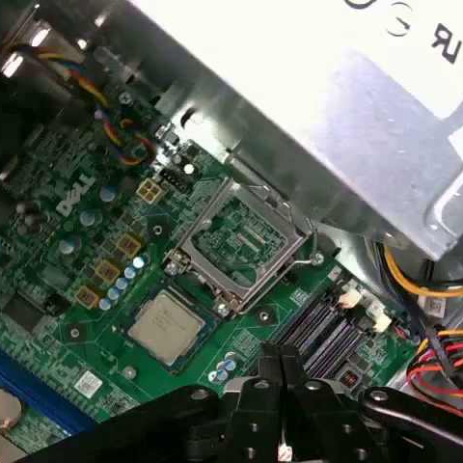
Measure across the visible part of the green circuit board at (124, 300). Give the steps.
Physical size ≈ 15.9 cm
Opposite edges: (63, 396), (215, 160)
Size in the image = sqrt((215 - 63)^2 + (396 - 160)^2) = 281 px
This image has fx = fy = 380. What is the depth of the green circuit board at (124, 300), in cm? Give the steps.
Distance = focal length * physical size / size in the image = 380 * 15.9 / 281 = 21.5 cm
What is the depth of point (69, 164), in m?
0.204
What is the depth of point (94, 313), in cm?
21.1
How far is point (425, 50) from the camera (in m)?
0.064
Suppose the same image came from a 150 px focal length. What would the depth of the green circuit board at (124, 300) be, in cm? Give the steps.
Distance = focal length * physical size / size in the image = 150 * 15.9 / 281 = 8.5 cm
